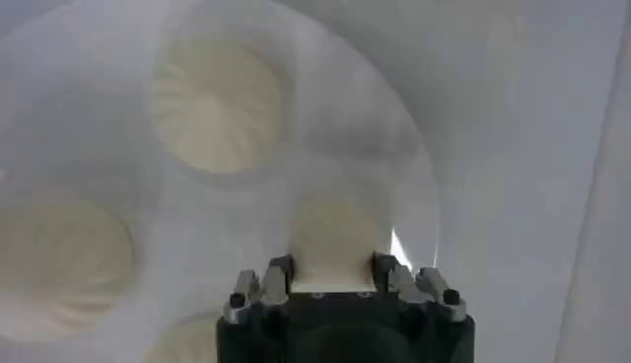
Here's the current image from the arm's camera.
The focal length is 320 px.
Could you estimate how far the surface at (527,150) is from the camera, in meters? Tell me briefly.
Answer: 0.280 metres, roughly.
Is the surface at (612,155) at a shallower depth than the surface at (137,225)? Write 1 for yes and 0 for no.
Answer: 0
Order the surface at (190,155) and the surface at (484,25) by distance to the camera: which is closest? Answer in a sentence.
Answer: I'd say the surface at (190,155).
From this vantage point, how far off is the surface at (367,178), in meters? Tell me briefly.
Answer: 0.232 metres or so.
Checking: how far is the surface at (527,150) from the surface at (367,178), in meters? Tell me briefly.
Answer: Somewhere around 0.159 metres.
How far does the surface at (23,105) lie from the point of view of this shot, in meters? Tell me briefly.
Answer: Looks like 0.170 metres.
